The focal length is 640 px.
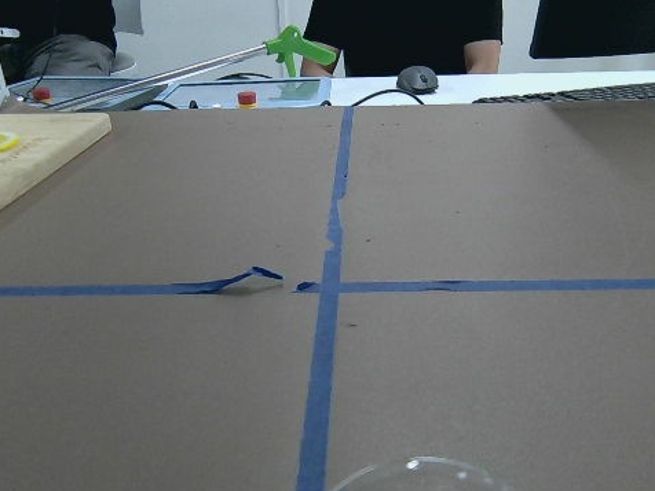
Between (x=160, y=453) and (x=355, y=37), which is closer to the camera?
(x=160, y=453)

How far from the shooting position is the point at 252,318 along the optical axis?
314 mm

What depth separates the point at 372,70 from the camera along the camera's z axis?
1.646 meters

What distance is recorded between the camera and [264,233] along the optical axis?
1.335ft

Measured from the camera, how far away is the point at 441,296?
0.326m

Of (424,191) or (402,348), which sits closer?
(402,348)

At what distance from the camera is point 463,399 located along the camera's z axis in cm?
25.2

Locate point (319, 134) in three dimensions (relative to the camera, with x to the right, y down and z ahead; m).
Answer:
(-0.007, -0.105, 0.606)

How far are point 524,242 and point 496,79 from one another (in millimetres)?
988

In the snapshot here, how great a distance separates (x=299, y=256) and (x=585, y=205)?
0.661 feet

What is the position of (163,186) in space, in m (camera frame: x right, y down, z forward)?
(-0.125, -0.045, 0.489)

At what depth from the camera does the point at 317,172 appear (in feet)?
1.667

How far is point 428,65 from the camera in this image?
161.1cm

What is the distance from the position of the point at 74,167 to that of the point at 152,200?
116 millimetres

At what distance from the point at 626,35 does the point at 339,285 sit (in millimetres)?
585

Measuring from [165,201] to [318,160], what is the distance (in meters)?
0.138

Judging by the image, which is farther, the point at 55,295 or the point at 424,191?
the point at 424,191

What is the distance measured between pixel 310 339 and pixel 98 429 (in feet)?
0.324

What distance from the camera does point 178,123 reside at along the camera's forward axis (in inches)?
25.85

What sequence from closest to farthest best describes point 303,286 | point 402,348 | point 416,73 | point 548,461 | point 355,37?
1. point 548,461
2. point 402,348
3. point 303,286
4. point 416,73
5. point 355,37

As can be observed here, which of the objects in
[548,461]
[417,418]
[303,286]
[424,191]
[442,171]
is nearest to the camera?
[548,461]

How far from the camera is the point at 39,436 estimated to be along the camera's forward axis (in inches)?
9.54

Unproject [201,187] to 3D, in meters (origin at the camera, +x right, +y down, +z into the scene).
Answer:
(-0.095, -0.043, 0.484)
